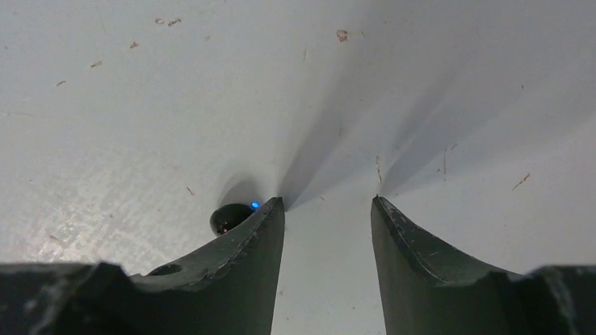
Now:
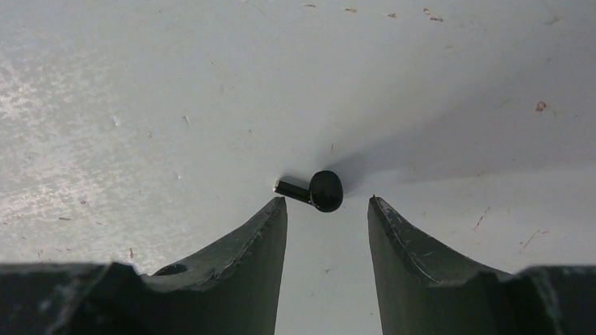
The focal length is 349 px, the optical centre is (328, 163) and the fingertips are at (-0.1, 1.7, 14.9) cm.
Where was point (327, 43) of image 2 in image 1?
[104, 105]
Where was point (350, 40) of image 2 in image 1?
[121, 90]
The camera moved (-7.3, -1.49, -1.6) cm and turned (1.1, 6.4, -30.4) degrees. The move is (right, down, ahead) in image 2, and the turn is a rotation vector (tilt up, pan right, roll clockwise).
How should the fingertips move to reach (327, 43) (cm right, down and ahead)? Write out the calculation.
In image 1: (104, 105)
Lens distortion: small
With the camera's turn undone = (104, 105) rotated by (-1.1, -6.4, 30.4) degrees = (113, -15)
Parallax in x = 113 − 327 = -214 px
Pixels from centre = 113 − 328 = -215 px
Depth = (focal length × move right − pixels from centre × move ahead) ÷ parallax = (349 × (-7.3) − (-215) × (-1.6)) ÷ (-214) = (-2547.7 − 344) ÷ (-214) = -2891.7 ÷ (-214) = 13.5 cm
Right of the camera = (x − centre x) × depth ÷ focal length = (327 − 328) × 13.5 ÷ 349 = 0.0 cm
Down from the camera = (y − centre y) × depth ÷ focal length = (43 − 163) × 13.5 ÷ 349 = -4.6 cm
From the fingertips = (right, down, depth) − fingertips = (0.0, -4.6, 13.5) − (-0.1, 1.7, 14.9) = (0.1, -6.3, -1.4) cm
Is that point where the fingertips would close? no
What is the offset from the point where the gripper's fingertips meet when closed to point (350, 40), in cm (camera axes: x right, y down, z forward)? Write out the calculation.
In image 1: (121, 90)
Lens distortion: small
With the camera's turn undone = (121, 90) rotated by (-1.1, -6.4, 30.4) degrees = (138, -19)
Parallax in x = 138 − 350 = -212 px
Pixels from centre = 138 − 328 = -190 px
Depth = (focal length × move right − pixels from centre × move ahead) ÷ parallax = (349 × (-7.3) − (-190) × (-1.6)) ÷ (-212) = (-2547.7 − 304) ÷ (-212) = -2851.7 ÷ (-212) = 13.5 cm
Right of the camera = (x − centre x) × depth ÷ focal length = (350 − 328) × 13.5 ÷ 349 = 0.9 cm
Down from the camera = (y − centre y) × depth ÷ focal length = (40 − 163) × 13.5 ÷ 349 = -4.8 cm
From the fingertips = (right, down, depth) − fingertips = (0.9, -4.8, 13.5) − (-0.1, 1.7, 14.9) = (1.0, -6.5, -1.4) cm
Is that point where the fingertips would close? no
